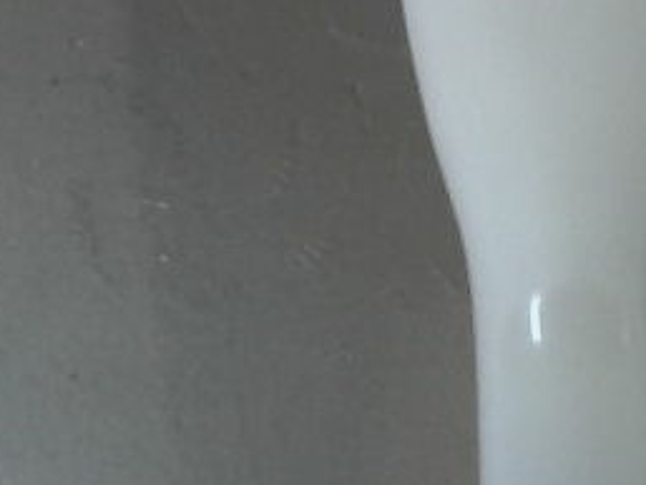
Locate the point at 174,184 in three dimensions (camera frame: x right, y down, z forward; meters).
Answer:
(-0.025, -0.010, 0.204)

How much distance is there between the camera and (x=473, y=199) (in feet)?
0.461

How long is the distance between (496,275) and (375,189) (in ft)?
0.208

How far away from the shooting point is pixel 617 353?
133 mm

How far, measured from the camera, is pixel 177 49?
0.201 m

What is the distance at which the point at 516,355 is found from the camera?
136 millimetres

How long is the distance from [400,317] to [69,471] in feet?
0.212

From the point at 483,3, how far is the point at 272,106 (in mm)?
70

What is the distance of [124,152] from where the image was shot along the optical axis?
20.5cm

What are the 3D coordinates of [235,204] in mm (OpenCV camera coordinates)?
(-15, -6, 203)

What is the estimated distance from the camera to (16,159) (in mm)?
208

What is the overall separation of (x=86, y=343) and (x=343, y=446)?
0.048m

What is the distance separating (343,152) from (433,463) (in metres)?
0.057

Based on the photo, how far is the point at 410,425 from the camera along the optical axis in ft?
0.669

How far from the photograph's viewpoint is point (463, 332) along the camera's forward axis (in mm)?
200

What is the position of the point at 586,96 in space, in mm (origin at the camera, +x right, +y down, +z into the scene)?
(31, -17, 133)

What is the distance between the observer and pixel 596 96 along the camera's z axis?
0.133 metres
